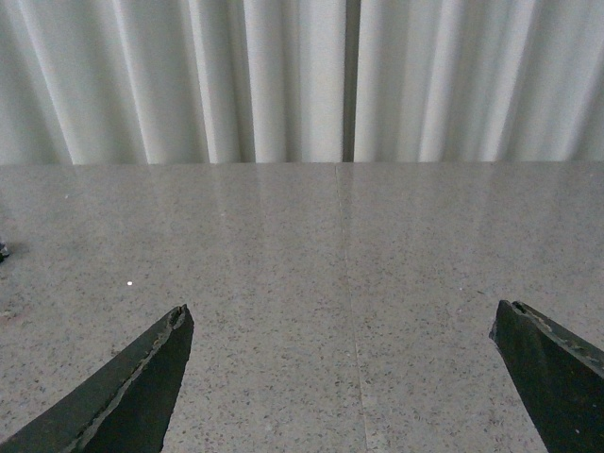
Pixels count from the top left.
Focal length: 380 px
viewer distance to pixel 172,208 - 51.7 cm
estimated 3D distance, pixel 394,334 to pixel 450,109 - 47.4 cm
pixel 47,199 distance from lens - 54.4 cm
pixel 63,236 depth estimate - 45.3 cm
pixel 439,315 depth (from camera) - 33.0 cm
